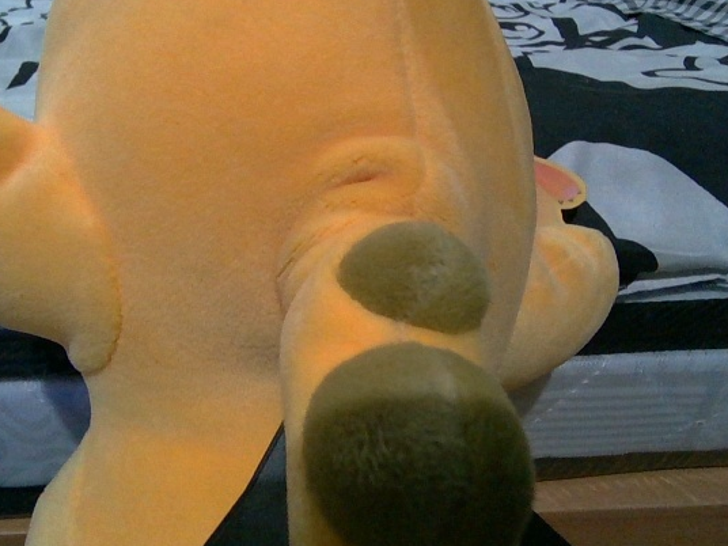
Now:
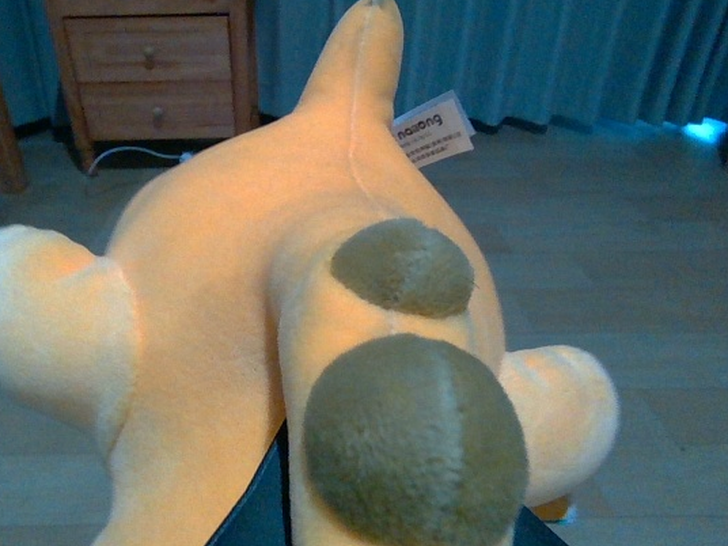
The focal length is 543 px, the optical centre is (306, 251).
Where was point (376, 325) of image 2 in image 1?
moved
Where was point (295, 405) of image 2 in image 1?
on the gripper
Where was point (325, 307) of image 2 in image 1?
moved
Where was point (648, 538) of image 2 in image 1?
out of view
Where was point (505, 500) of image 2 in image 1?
on the gripper
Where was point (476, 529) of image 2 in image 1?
on the gripper
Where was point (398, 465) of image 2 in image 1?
on the gripper
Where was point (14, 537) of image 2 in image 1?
out of view
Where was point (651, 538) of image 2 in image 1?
out of view
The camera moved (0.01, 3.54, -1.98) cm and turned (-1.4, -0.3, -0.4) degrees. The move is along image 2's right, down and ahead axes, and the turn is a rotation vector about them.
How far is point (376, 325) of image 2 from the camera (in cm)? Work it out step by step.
Match in image 1: it moved, so can't triangulate
Depth: about 6.9 cm
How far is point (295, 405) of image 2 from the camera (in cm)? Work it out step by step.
Match in image 1: it moves with the camera, so can't triangulate
Depth: about 6.9 cm
